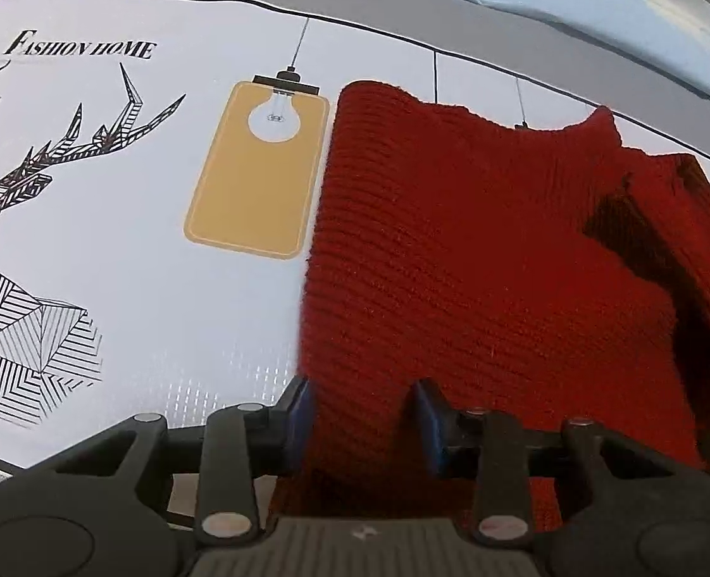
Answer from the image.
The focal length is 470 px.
What depth would a depth sensor at the camera report for the point at column 671, row 349, in metres?
around 0.204 m
Depth to the point at column 496, row 11, please. [metres]
around 0.366 m
What is the depth value of the point at column 538, row 186, in metres?
around 0.243 m
Would you say the point at column 252, row 197 is behind the point at column 23, row 327, depth-wise, from the camera's view?
yes
The point at column 278, row 390 is how far from the camera, in metres?
around 0.201 m
The point at column 648, row 21 — depth, in metres?
around 0.416 m
